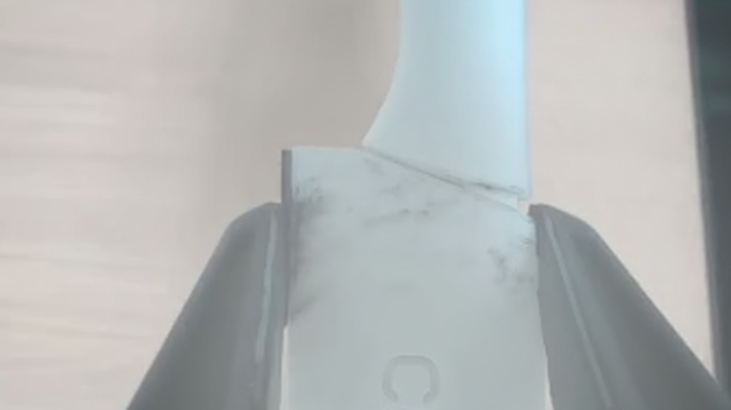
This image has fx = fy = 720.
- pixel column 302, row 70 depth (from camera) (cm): 29
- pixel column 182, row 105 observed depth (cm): 30
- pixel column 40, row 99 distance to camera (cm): 32
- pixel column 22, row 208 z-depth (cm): 30
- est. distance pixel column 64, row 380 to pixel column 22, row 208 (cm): 8
